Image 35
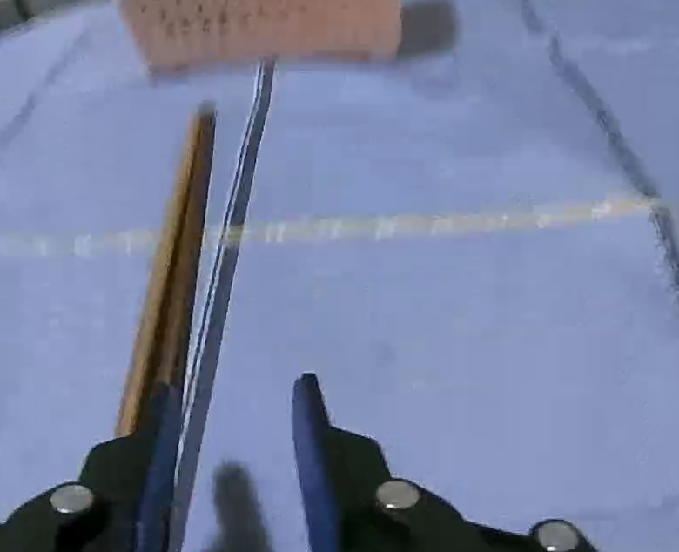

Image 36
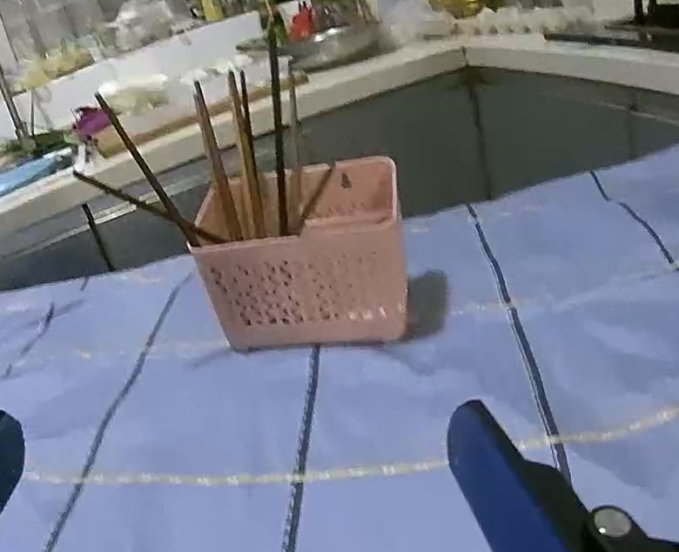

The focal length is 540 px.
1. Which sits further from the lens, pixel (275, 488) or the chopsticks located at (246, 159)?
the chopsticks located at (246, 159)
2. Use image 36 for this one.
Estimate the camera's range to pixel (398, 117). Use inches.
37.3in
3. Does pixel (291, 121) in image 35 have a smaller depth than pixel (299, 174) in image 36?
yes
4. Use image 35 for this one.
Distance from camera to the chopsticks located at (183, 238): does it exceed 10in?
no
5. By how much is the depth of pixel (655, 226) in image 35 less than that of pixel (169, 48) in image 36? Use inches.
40.2in
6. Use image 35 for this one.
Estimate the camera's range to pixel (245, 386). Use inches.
6.3in
